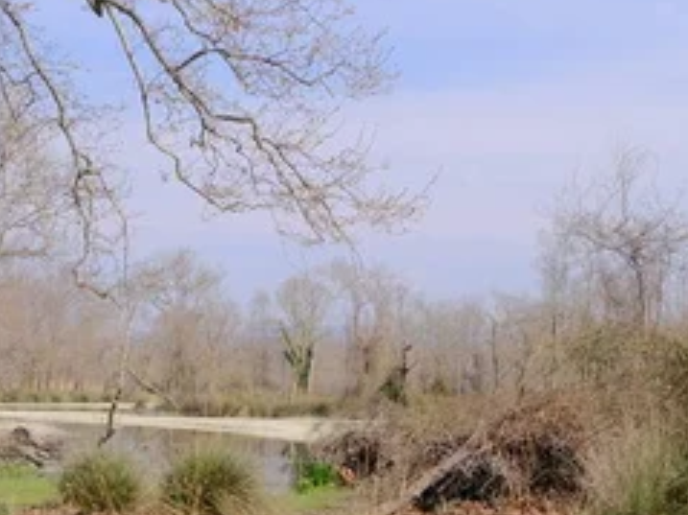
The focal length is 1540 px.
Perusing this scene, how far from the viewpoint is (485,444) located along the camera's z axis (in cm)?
1705

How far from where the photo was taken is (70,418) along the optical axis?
131ft

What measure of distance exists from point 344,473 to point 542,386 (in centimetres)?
365

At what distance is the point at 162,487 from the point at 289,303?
1951 inches

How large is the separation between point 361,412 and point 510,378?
4018 millimetres

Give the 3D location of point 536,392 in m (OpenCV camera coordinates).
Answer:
(2.15, 1.51, 17.30)

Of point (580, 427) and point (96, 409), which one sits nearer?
point (580, 427)

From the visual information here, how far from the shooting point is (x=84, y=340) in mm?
64828

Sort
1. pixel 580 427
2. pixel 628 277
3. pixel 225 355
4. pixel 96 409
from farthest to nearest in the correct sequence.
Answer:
1. pixel 225 355
2. pixel 96 409
3. pixel 628 277
4. pixel 580 427

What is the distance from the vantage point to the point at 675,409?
15.0 meters

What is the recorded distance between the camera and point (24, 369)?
187ft

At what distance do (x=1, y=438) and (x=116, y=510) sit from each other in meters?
10.6

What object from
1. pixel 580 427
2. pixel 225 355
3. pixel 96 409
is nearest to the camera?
pixel 580 427

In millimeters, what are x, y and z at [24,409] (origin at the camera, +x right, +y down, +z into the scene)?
(-9859, 4709, 47079)

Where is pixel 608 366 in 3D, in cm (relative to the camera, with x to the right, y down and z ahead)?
(286, 118, 1678)

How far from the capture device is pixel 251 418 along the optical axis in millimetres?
45611

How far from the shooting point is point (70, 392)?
2302 inches

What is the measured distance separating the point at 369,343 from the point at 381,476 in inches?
1365

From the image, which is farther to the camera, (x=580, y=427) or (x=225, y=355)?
(x=225, y=355)

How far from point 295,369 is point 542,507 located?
44.0 m

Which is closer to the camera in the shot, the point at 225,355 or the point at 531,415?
the point at 531,415

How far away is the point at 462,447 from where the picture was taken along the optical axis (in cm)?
1717

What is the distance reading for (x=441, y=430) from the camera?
1750cm
